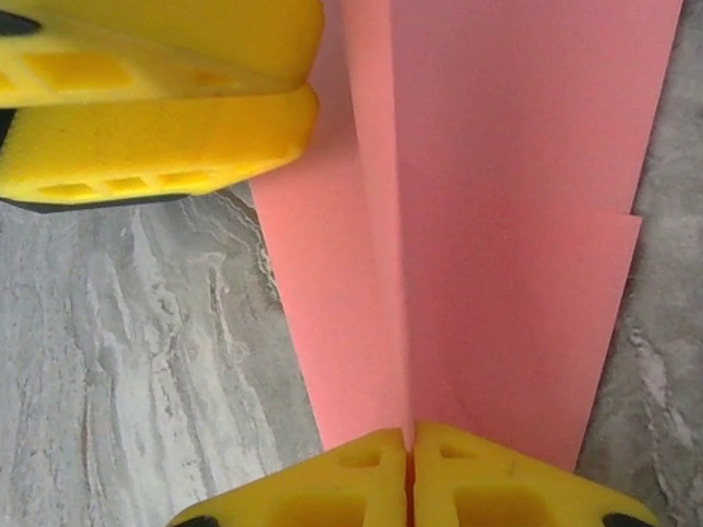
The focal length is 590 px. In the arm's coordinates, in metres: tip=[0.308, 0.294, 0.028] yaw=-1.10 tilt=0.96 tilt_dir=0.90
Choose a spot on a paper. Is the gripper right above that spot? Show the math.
Paper: at (512, 3)
Spot straight below the gripper: (444, 455)
Gap right in the picture ~ 0.024 m
Gap up in the picture ~ 0.084 m
Picture right, in the arm's axes = (cos(yaw), sin(yaw)) = (cos(-1.10), sin(-1.10)) = (0.454, -0.891)
Picture up, in the arm's axes = (-sin(yaw), cos(yaw)) = (0.891, 0.454)
Move = gap right * picture right + gap up * picture up = 0.024 * (0.454, -0.891) + 0.084 * (0.891, 0.454) = (0.086, 0.017) m
New position = tip + move = (0.308, 0.294) + (0.086, 0.017) = (0.394, 0.311) m
Length of the move = sqrt(0.086**2 + 0.017**2) = 0.088 m
Lined up (within 0.02 m)? 0.088 >= 0.02, so no
